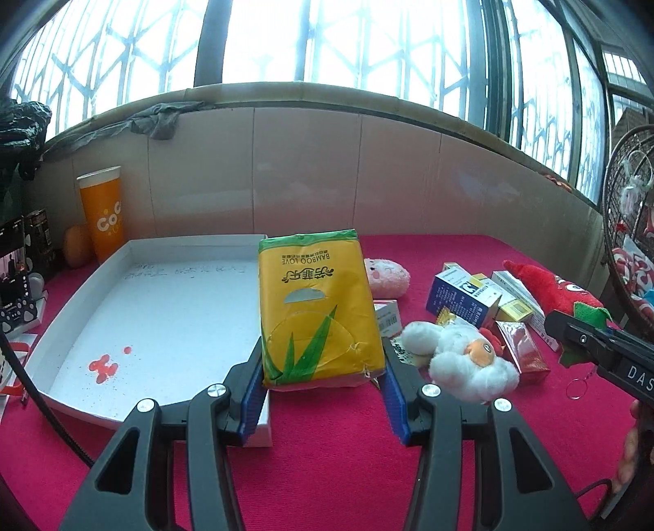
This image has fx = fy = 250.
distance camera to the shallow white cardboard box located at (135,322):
9.0 inches.
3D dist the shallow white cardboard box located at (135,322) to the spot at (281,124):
14.8 inches.
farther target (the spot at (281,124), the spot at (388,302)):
The spot at (281,124).
